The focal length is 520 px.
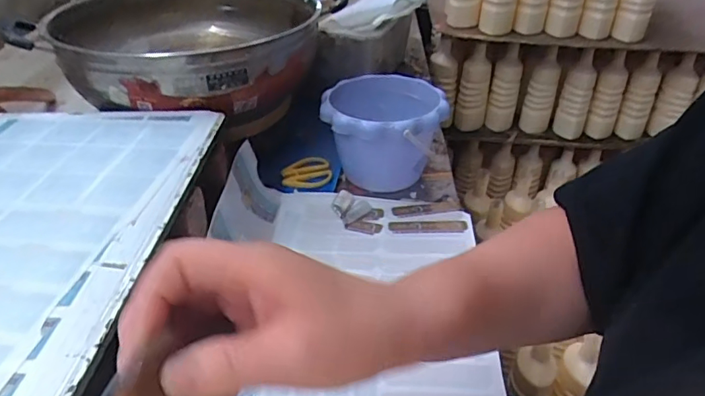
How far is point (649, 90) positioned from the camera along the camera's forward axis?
1295mm

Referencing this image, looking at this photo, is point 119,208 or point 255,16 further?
point 255,16

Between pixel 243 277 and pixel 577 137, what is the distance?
132.4cm

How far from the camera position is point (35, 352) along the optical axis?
12.89 inches

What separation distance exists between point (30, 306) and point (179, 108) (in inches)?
11.04

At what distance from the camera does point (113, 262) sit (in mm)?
388

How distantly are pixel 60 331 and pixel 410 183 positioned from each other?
451mm

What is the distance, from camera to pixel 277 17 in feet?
2.653

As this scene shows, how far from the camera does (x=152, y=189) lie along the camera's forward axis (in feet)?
1.494

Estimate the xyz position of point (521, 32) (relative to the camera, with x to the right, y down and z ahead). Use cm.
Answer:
(41.1, -40.2, 125.3)

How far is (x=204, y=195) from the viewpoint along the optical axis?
1.673 feet

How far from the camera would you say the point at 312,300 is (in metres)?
0.231

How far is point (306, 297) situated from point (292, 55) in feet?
1.395

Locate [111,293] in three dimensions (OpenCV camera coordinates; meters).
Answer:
(-0.163, 0.064, 0.363)

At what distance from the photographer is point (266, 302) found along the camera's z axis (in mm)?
232

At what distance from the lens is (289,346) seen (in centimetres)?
22.3

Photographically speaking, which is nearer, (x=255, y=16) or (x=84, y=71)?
(x=84, y=71)

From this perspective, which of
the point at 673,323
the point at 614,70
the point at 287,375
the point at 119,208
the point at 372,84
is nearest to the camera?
the point at 287,375

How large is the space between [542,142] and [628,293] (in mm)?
1142

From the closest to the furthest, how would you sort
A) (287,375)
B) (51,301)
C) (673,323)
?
(287,375)
(673,323)
(51,301)

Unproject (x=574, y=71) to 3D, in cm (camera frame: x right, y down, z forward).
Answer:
(54.7, -31.1, 126.7)

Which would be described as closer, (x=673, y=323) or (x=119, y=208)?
(x=673, y=323)

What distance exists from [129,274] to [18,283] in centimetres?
7.2
